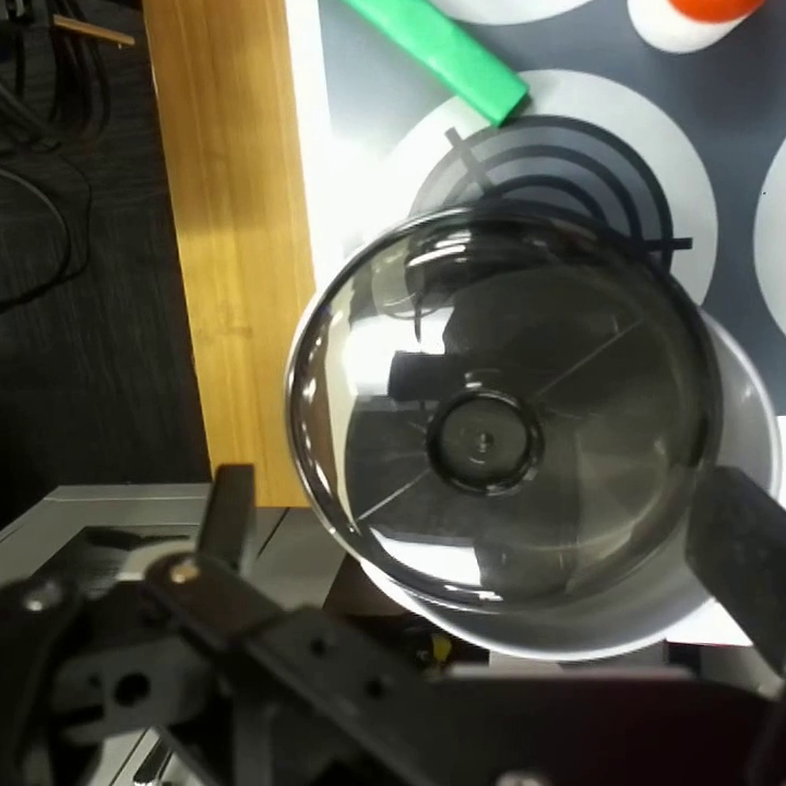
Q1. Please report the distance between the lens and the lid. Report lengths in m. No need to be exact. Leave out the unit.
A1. 0.20

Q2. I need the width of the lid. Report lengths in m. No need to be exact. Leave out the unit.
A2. 0.12

